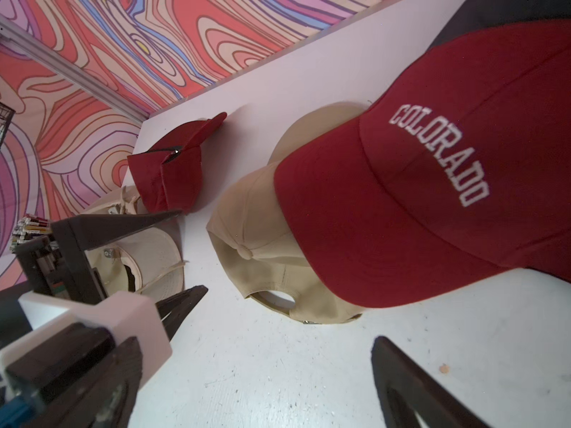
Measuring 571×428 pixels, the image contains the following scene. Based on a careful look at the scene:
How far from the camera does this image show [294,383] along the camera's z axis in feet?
0.84

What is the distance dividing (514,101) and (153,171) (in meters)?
0.49

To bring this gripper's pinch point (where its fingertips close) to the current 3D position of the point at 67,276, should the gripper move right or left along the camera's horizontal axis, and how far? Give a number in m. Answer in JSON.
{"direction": "left", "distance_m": 0.136}

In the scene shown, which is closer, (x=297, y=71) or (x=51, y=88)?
(x=297, y=71)

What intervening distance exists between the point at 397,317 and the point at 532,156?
14.5 centimetres

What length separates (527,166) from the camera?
0.497ft

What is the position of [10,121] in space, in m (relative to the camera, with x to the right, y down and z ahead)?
(-0.570, -0.180, 0.431)

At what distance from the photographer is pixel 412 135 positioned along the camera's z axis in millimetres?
175

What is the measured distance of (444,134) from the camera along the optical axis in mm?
162

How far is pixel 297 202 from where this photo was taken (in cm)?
20.8

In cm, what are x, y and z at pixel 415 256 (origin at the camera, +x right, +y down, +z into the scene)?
(9.7, 3.0, 19.3)

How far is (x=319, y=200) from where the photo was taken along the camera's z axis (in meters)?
0.21

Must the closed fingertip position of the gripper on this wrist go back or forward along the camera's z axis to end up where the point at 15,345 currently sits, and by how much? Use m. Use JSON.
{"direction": "back", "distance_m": 0.018}

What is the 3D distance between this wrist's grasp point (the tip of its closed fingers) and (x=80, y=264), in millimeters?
139

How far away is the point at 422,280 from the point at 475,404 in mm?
86

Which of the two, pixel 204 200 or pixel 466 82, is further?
pixel 204 200

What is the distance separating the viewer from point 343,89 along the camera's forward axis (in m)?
0.34

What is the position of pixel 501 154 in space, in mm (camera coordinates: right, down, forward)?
(123, -32, 153)

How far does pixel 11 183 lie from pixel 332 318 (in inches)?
31.45

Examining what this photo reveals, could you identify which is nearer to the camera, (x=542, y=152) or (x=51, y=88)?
(x=542, y=152)

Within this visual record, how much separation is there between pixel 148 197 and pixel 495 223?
0.50 metres

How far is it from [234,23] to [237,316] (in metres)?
0.47

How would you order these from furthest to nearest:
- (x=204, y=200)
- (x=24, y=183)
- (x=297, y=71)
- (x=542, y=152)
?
(x=24, y=183)
(x=204, y=200)
(x=297, y=71)
(x=542, y=152)

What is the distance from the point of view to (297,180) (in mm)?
218

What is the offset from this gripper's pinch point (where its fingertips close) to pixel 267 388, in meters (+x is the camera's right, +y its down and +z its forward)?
(-0.011, 0.133, 0.175)

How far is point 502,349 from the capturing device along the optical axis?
0.624 ft

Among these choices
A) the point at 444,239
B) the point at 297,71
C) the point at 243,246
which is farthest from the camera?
the point at 297,71
